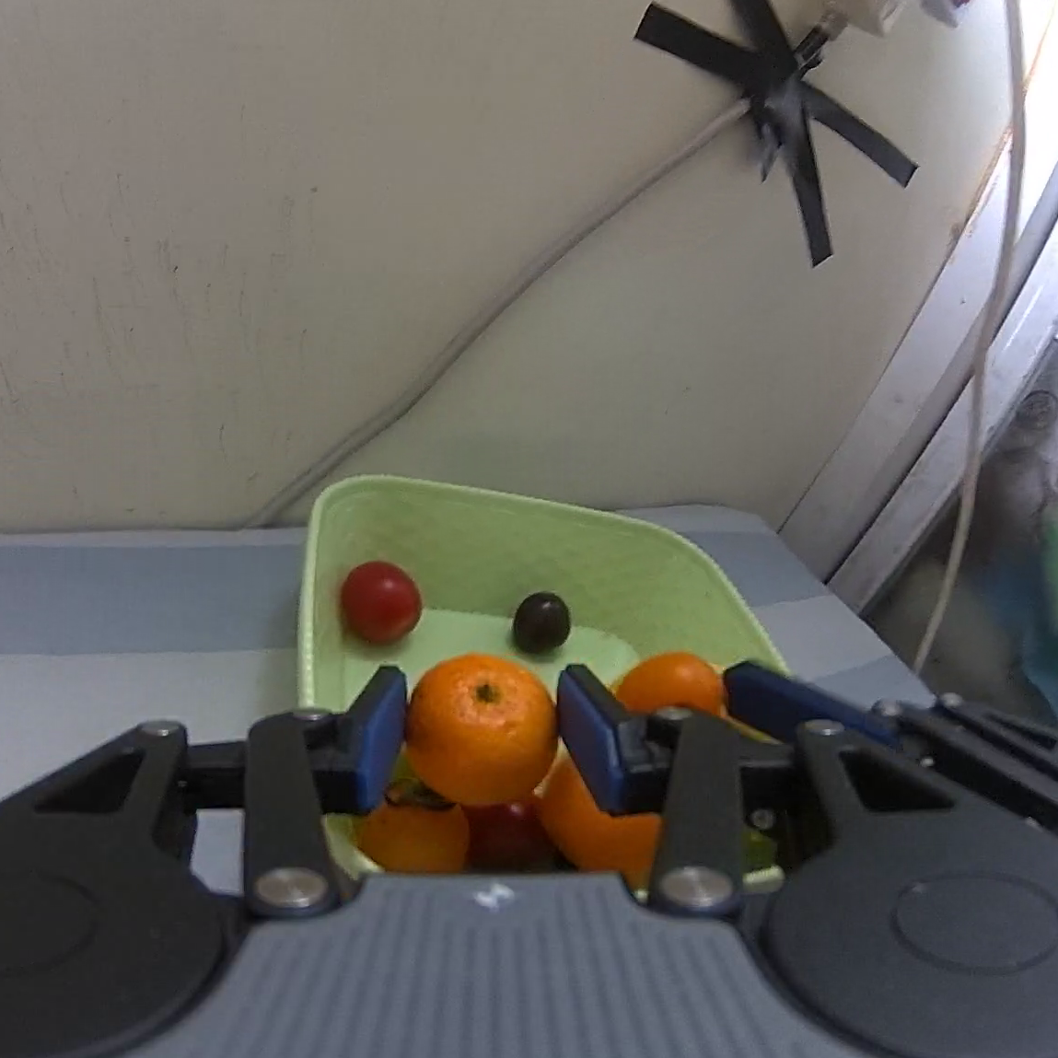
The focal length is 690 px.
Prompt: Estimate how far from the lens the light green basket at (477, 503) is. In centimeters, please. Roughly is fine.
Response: Around 27 cm

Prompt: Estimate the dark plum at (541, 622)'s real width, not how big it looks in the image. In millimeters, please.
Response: Around 24 mm

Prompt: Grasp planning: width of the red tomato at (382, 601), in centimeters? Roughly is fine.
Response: Around 3 cm

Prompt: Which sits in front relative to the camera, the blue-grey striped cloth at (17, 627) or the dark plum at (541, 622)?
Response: The blue-grey striped cloth

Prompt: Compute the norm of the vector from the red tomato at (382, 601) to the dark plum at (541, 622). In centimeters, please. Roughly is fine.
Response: Around 7 cm

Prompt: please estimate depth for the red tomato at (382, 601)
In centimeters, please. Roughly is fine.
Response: Around 24 cm

